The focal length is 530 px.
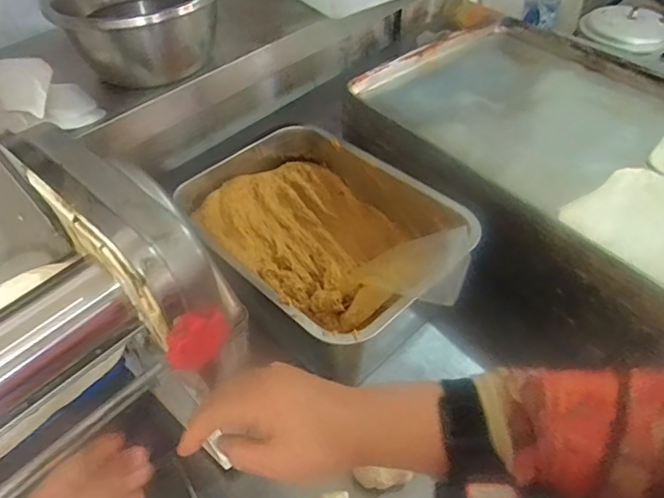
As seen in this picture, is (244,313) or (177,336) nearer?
(177,336)

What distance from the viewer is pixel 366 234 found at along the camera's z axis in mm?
751

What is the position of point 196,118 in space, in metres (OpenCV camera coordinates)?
(-0.262, -0.250, 1.004)

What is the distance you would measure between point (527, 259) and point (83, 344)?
511mm

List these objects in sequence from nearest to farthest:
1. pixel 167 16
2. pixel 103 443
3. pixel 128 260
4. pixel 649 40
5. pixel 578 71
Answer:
1. pixel 128 260
2. pixel 103 443
3. pixel 167 16
4. pixel 578 71
5. pixel 649 40

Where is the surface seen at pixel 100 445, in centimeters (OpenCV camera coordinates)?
(-17.8, 15.1, 39.2)

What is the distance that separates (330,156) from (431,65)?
0.29 meters

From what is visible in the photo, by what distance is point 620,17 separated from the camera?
171.8 cm

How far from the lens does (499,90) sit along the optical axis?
0.90 m

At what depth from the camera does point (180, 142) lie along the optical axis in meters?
1.03

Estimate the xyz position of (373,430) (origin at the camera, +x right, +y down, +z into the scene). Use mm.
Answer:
(25, 113, 328)

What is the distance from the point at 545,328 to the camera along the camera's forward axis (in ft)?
2.20

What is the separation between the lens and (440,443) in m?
0.33

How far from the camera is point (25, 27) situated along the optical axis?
687 millimetres

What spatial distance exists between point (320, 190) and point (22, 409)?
0.50 m

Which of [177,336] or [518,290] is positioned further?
[518,290]

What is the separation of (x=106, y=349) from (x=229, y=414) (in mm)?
114

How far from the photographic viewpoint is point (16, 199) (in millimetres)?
393

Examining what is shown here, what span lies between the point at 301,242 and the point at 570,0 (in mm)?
1778

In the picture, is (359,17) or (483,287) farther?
(359,17)

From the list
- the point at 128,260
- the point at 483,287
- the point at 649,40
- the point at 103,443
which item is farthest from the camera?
the point at 649,40

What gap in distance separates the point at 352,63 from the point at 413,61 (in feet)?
1.22

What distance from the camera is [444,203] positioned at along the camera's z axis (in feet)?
2.16
